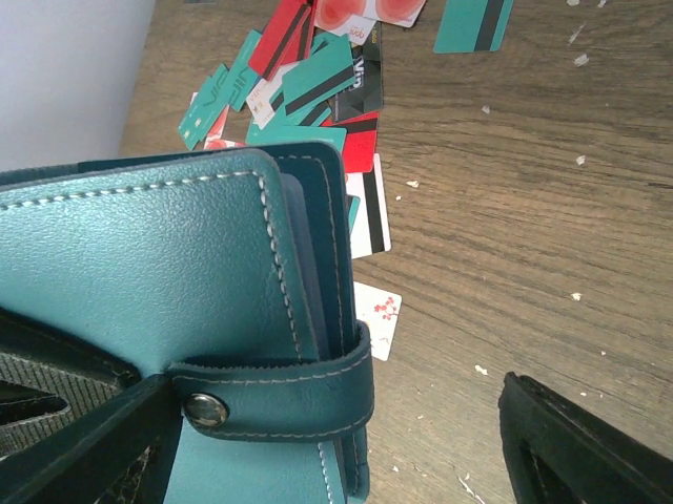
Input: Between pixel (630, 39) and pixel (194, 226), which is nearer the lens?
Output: pixel (194, 226)
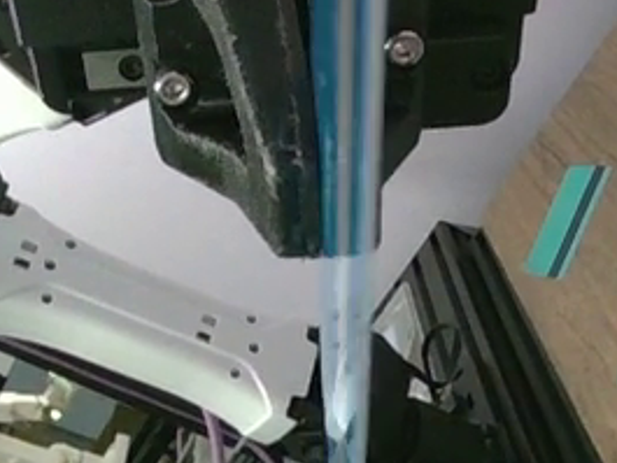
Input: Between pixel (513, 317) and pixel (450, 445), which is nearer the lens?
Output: pixel (450, 445)
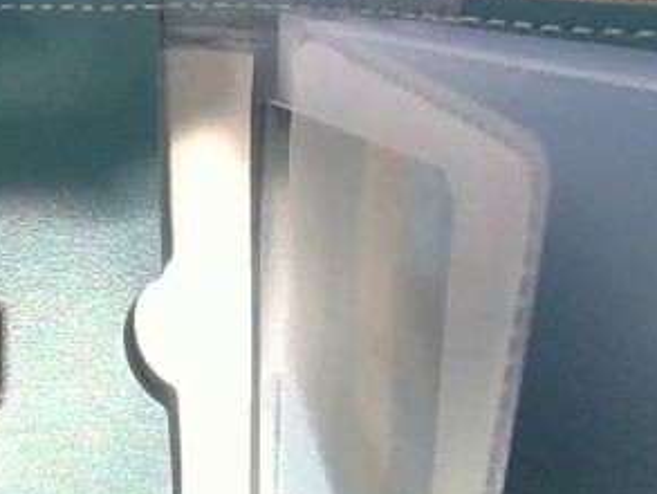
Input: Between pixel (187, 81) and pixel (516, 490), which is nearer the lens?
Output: pixel (516, 490)
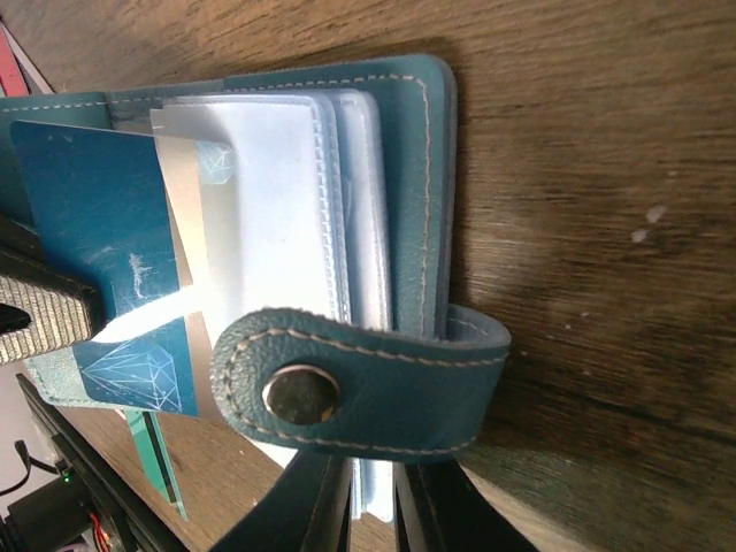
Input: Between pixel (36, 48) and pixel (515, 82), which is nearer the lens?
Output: pixel (515, 82)
